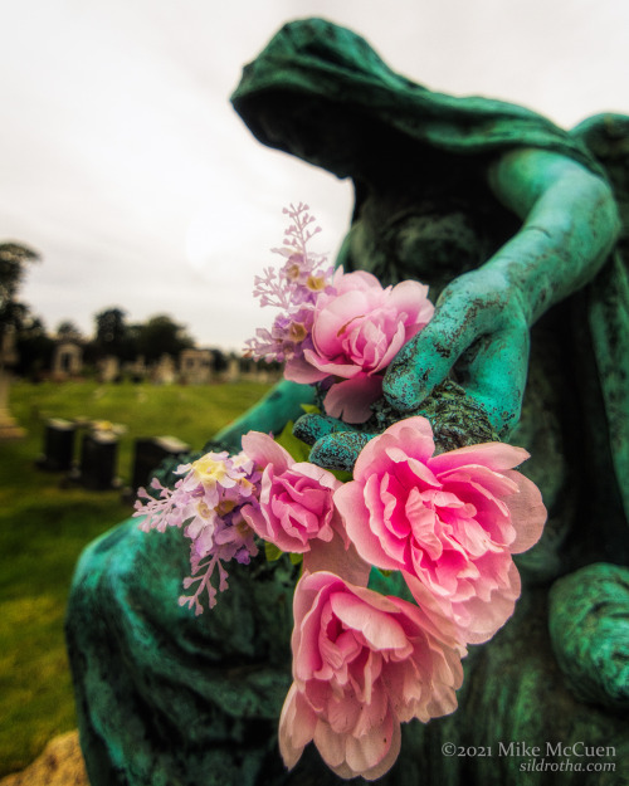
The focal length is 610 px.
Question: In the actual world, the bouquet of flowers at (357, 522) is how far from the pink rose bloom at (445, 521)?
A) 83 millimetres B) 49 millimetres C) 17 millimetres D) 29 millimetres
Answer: B)

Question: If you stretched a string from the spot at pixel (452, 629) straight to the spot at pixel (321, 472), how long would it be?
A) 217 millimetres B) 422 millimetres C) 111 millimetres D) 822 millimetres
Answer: C)

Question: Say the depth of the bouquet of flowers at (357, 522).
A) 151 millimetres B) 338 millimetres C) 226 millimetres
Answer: B)

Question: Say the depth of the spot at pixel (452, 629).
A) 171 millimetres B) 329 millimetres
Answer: B)

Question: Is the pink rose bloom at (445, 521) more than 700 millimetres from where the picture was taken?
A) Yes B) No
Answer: B)

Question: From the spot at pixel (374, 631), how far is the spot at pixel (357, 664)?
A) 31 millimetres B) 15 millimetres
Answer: A)

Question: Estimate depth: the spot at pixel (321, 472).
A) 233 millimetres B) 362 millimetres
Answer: B)

